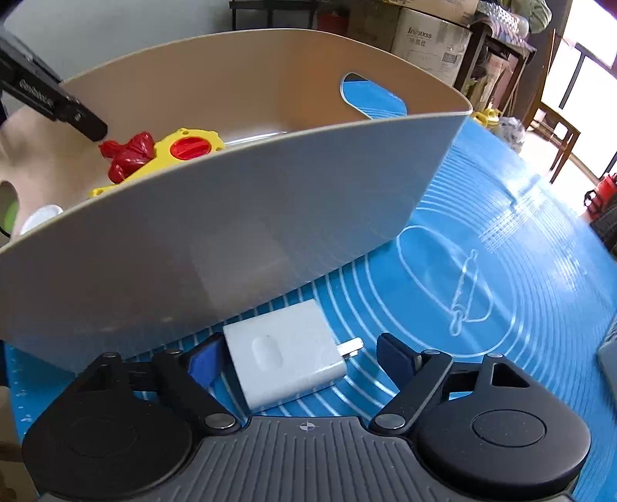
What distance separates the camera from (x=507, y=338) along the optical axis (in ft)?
0.584

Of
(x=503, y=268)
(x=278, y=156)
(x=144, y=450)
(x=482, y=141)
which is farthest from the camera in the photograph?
(x=482, y=141)

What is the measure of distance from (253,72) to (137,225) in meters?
0.231

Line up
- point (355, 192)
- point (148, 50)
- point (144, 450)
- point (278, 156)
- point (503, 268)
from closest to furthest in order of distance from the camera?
point (144, 450), point (278, 156), point (355, 192), point (148, 50), point (503, 268)

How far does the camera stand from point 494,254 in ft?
0.737

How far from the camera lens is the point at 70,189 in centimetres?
19.3

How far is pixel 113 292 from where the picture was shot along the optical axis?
3.43 inches

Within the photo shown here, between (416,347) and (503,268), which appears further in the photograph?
(503,268)

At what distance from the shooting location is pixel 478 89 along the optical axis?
101.8cm

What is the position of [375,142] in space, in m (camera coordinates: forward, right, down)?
(0.098, 0.025, -0.048)

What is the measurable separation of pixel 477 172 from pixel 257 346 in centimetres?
33.0

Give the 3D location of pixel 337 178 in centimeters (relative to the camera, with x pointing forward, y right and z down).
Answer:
(10.6, 1.1, -3.6)

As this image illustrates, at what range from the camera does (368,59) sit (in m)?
0.182

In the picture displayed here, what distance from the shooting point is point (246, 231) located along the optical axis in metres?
0.104

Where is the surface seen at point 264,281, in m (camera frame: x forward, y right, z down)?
(0.147, -0.022, 0.005)

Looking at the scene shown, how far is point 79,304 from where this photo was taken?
0.080 meters

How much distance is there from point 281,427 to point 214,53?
0.272 m

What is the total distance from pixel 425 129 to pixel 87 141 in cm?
26.1

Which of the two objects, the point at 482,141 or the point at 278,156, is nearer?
the point at 278,156

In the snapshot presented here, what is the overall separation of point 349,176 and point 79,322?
0.125 metres

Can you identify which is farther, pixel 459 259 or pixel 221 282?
pixel 459 259

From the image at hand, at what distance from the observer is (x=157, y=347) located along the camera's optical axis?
0.135 m

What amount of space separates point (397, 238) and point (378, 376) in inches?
4.38
